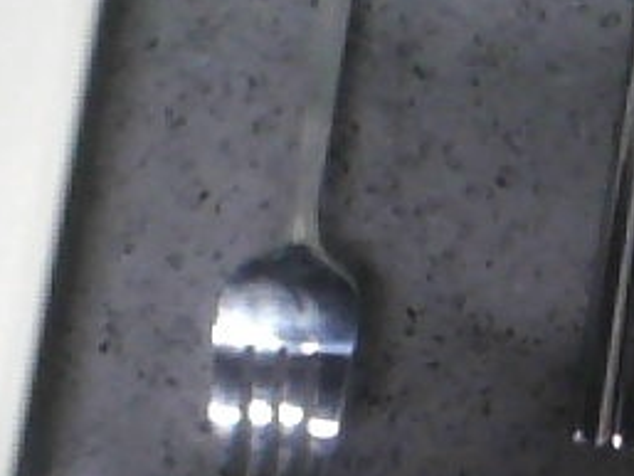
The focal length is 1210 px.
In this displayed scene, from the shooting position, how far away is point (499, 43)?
0.227 metres

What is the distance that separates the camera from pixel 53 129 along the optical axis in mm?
222

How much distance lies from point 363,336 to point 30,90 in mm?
75

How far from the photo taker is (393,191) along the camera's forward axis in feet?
0.735

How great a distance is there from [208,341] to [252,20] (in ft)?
0.197

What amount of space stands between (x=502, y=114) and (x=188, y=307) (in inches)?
2.67

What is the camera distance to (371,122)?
226mm

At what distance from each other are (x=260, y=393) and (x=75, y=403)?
3.3 cm

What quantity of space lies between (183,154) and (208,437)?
0.170 ft

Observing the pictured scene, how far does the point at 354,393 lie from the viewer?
0.724ft

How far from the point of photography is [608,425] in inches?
8.56

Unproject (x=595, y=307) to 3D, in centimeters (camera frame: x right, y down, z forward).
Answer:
(5.1, 1.3, 21.9)

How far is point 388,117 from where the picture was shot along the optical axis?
0.226m

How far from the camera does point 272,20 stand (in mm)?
228

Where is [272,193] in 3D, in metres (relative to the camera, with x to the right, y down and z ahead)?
(-0.008, -0.008, 0.224)

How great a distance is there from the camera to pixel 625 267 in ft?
0.719

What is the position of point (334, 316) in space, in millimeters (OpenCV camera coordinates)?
(3, 14, 219)

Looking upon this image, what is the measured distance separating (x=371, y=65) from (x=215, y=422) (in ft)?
0.235
